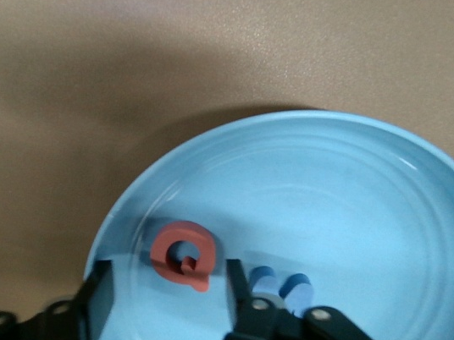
Up or down, going by the wrist camera, to point the end effector at the blue plate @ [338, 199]?
up

The blue plate sideways from the fingers: how far (metres)? Digits only. Count right as positive.
+0.083

